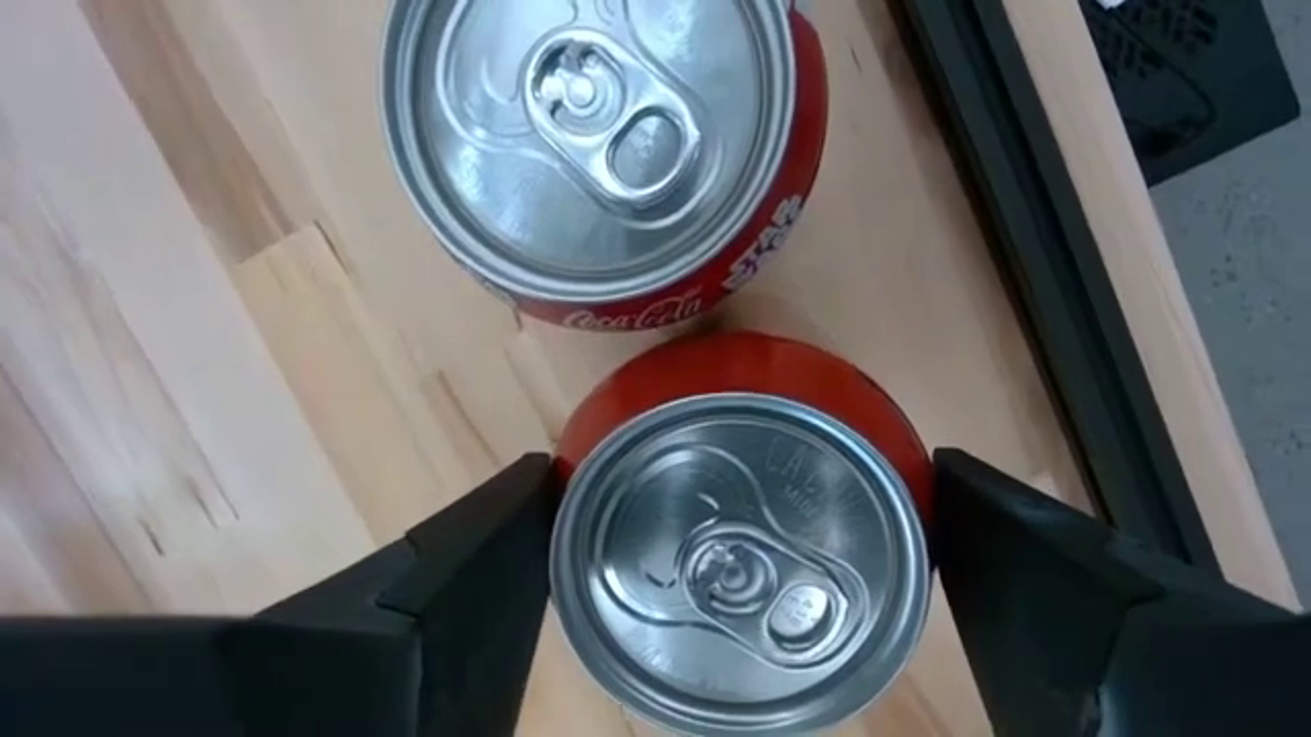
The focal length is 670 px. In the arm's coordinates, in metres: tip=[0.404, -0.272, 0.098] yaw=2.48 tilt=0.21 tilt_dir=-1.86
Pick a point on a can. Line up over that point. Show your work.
Can: at (740, 555)
Going straight down, the gripper lands at: (729, 488)
Offset right in the picture ~ 0.001 m
Offset up in the picture ~ -0.001 m
Picture right, in the arm's axes = (cos(yaw), sin(yaw)) = (cos(2.48), sin(2.48)) = (-0.789, 0.614)
Picture up, in the arm's axes = (-sin(yaw), cos(yaw)) = (-0.614, -0.789)
Move = offset right * picture right + offset up * picture up = 0.001 * (-0.789, 0.614) + (-0.001) * (-0.614, -0.789) = (0.000, 0.001) m
Goal = tip + move = (0.404, -0.272) + (0.000, 0.001) = (0.404, -0.271) m
Distance to move = sqrt(0.000**2 + 0.001**2) = 0.001 m
Lined up already (within 0.02 m)? 0.001 < 0.02, so yes
